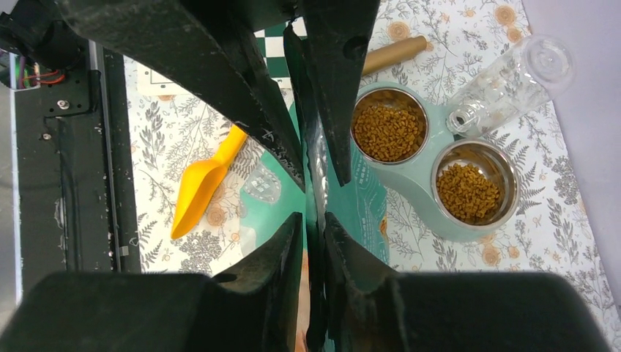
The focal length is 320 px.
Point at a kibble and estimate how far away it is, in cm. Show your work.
Pixel: (469, 193)
Edges: (444, 171), (491, 216)
Apparent span = sqrt((491 - 444)^2 + (216 - 171)^2) = 65 px
Actual span: about 9.7 cm
Distance from the camera = focal length * actual span / apparent span = 320 * 9.7 / 65 = 47.8 cm
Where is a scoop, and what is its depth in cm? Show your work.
Pixel: (203, 175)
Edges: (171, 231), (223, 141)
Apparent span = sqrt((223 - 171)^2 + (231 - 141)^2) = 104 px
Actual span: about 14.4 cm
Distance from the camera = focal length * actual span / apparent span = 320 * 14.4 / 104 = 44.3 cm
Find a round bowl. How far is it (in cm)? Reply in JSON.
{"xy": [466, 152], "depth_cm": 47.9}
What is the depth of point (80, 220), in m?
0.460
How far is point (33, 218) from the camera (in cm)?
45.3
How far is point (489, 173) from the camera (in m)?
0.488
